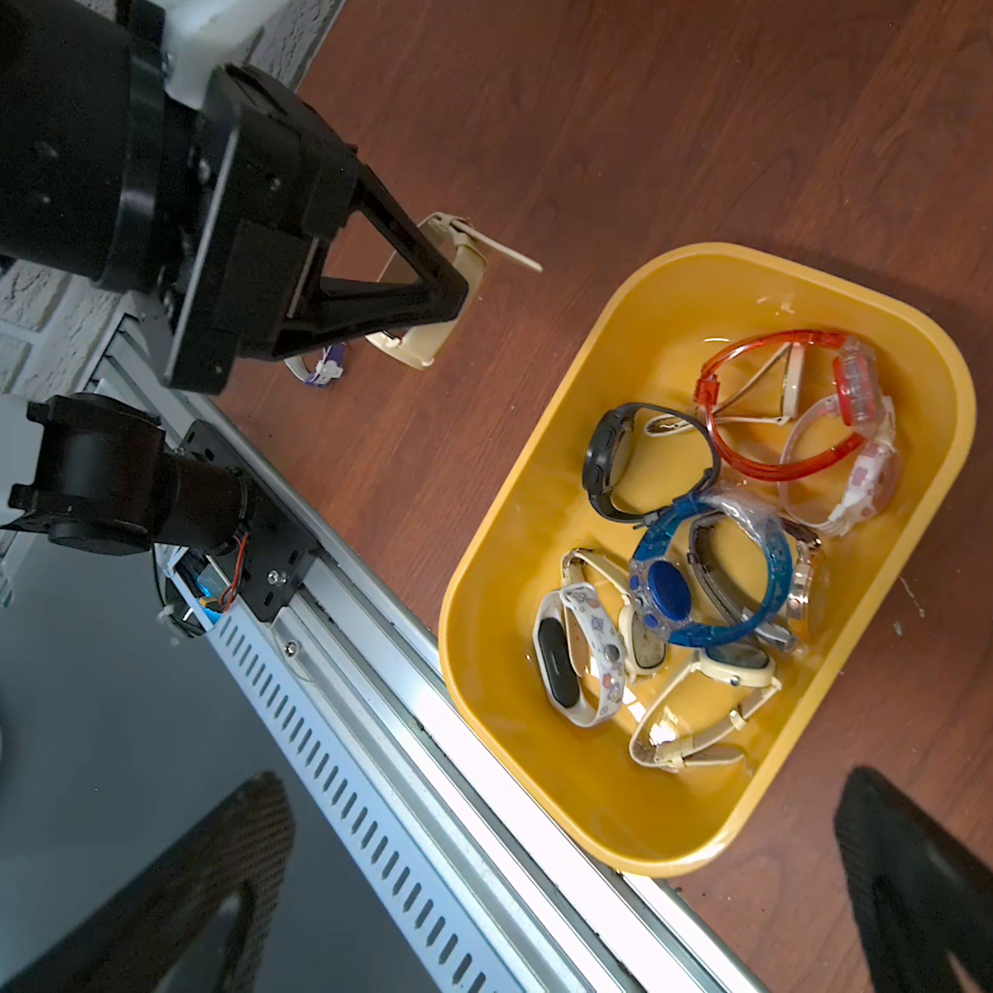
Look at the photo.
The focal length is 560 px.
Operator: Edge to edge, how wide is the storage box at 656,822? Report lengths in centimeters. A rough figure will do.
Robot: Looks like 17 centimeters.
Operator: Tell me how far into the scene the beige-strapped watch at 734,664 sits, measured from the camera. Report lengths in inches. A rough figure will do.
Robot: 10 inches.
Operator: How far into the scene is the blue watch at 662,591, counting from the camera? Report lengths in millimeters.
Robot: I'd estimate 273 millimeters.
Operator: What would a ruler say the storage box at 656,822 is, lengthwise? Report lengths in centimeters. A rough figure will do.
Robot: About 24 centimeters, I think.
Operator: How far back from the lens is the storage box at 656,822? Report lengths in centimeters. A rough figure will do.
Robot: It's roughly 24 centimeters from the lens.
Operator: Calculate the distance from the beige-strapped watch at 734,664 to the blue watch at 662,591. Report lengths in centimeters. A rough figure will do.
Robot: Straight line: 5 centimeters.
